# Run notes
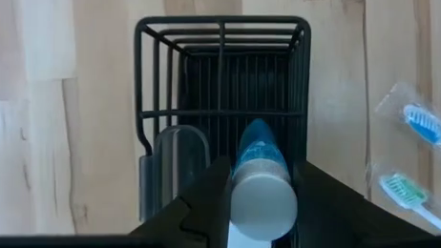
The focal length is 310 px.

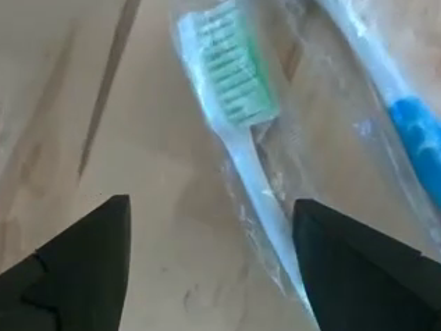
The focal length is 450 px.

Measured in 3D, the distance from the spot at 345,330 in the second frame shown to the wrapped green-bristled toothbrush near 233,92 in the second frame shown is 6 cm.
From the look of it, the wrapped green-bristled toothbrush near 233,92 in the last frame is 11 cm from the camera.
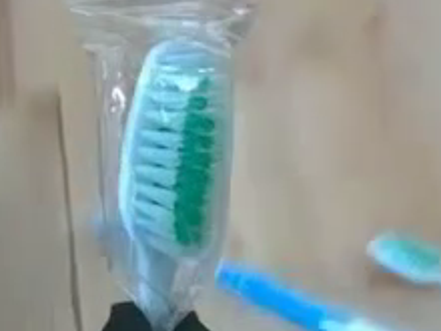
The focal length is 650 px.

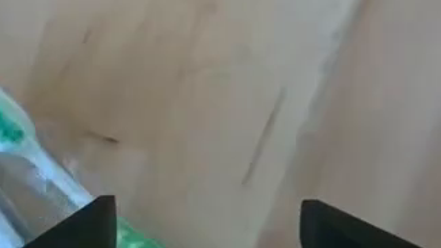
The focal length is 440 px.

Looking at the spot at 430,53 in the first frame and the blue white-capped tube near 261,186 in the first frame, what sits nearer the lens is the blue white-capped tube near 261,186 in the first frame.
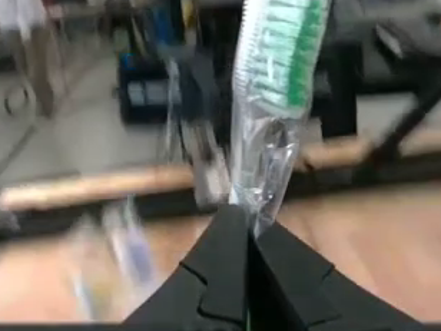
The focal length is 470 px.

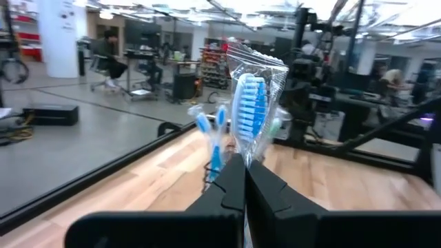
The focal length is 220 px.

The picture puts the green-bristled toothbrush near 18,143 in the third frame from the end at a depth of 13 cm.
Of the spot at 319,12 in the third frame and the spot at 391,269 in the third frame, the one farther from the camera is the spot at 319,12 in the third frame.
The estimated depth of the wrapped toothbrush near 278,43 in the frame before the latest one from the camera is 10 cm.
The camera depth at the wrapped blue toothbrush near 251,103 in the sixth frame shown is 11 cm.
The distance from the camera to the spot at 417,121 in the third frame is 35 cm.
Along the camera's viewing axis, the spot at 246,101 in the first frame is 22 cm out.
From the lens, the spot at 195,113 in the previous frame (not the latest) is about 36 cm away.
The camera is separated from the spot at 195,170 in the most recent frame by 50 cm.
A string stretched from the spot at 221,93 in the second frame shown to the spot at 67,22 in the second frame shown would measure 5 cm.
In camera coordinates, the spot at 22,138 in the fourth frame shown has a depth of 13 cm.
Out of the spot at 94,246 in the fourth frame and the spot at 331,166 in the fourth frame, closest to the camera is the spot at 94,246 in the fourth frame.
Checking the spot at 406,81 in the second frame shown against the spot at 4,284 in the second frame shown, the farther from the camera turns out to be the spot at 406,81 in the second frame shown.
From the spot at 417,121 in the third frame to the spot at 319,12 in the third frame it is 8 cm.
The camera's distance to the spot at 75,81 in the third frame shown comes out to 36 cm.
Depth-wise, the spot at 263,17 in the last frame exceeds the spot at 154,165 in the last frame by 332 cm.
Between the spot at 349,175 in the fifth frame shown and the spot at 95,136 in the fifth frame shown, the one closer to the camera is the spot at 349,175 in the fifth frame shown.
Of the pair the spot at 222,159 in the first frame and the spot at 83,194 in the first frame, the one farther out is the spot at 83,194 in the first frame.
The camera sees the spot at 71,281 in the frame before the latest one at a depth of 52 cm.
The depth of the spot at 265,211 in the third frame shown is 33 cm.
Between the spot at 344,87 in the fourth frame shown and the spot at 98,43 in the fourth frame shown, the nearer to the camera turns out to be the spot at 98,43 in the fourth frame shown.
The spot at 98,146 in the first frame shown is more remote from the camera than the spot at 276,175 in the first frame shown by 15 cm.
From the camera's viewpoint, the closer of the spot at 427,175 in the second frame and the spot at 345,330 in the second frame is the spot at 345,330 in the second frame.
